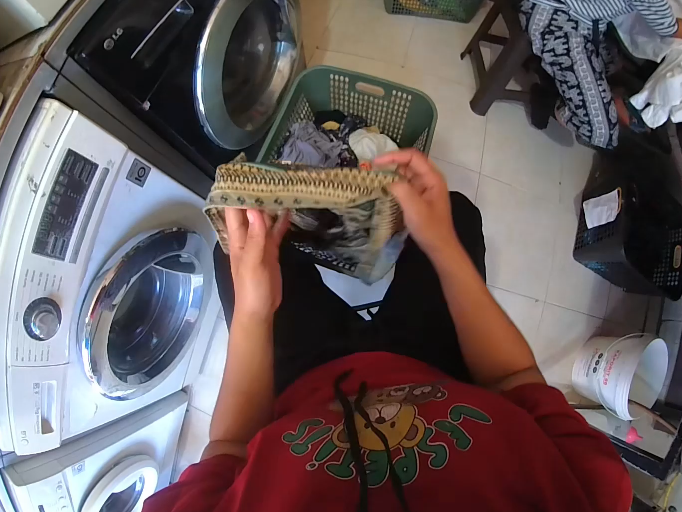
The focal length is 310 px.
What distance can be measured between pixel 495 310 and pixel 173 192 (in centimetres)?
59.8

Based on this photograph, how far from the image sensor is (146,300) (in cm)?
64.4

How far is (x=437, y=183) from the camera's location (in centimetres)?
30.5

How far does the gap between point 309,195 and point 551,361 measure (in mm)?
1251

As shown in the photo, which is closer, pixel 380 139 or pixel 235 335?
pixel 235 335

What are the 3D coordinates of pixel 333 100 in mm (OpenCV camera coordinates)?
(-22, -512, 925)

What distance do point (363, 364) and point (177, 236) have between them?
1.673 feet

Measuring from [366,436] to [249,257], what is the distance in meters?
0.186

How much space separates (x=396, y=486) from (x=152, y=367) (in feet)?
2.135

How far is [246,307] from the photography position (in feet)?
0.949

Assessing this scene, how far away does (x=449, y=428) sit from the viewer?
209 millimetres

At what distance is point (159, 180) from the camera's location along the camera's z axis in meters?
0.486

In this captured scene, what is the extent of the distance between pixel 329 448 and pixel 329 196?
0.221m

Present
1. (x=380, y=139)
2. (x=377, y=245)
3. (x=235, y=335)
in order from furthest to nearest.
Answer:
(x=380, y=139) > (x=377, y=245) > (x=235, y=335)

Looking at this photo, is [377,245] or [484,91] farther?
[484,91]

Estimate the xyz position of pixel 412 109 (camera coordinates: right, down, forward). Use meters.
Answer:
(0.222, -0.438, 0.839)

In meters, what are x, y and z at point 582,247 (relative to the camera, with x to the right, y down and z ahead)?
(0.976, -0.008, 0.956)

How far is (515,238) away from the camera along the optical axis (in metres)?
1.025

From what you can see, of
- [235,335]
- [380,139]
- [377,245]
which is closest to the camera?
[235,335]

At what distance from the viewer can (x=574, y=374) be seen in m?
0.913

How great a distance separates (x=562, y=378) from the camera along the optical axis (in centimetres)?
97.3

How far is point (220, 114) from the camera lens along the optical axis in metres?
0.584
